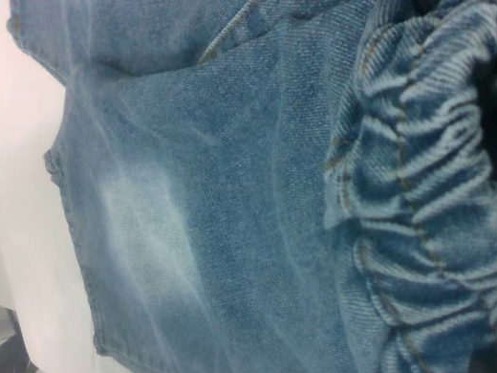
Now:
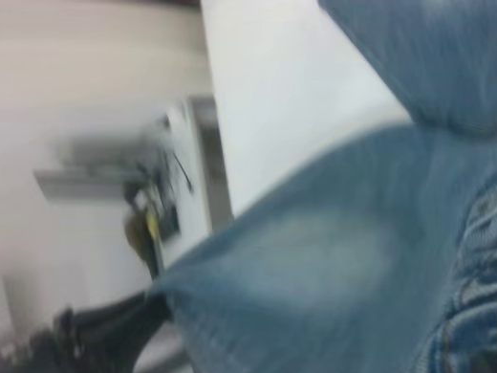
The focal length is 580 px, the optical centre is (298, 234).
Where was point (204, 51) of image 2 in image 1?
out of view
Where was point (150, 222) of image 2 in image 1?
out of view
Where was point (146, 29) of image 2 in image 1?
out of view
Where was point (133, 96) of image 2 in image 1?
out of view
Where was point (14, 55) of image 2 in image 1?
out of view
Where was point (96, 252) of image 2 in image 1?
out of view
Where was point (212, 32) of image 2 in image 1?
out of view
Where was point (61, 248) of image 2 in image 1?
out of view
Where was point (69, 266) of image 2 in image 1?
out of view
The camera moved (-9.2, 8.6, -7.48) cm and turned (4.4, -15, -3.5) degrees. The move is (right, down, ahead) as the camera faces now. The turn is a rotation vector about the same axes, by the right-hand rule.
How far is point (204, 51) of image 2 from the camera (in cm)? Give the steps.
In image 1: out of view, so can't triangulate
Estimated depth ≈ 104.9 cm
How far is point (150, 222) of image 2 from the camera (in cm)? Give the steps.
In image 1: out of view, so can't triangulate
Estimated depth ≈ 296.6 cm
